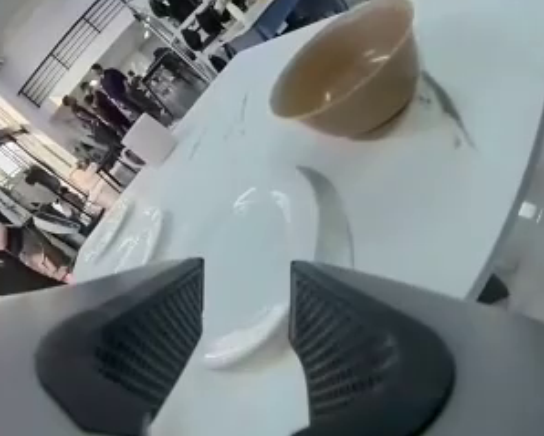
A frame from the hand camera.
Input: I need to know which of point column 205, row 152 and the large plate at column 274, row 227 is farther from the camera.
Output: Point column 205, row 152
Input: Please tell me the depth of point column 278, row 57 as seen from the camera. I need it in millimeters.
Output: Around 391 millimeters
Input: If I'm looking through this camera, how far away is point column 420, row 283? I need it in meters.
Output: Around 0.114 meters
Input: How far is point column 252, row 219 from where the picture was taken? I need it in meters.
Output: Around 0.220 meters
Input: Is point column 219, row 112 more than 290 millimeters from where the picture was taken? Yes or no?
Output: Yes
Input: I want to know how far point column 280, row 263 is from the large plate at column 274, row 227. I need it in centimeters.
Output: Around 3.0 centimeters
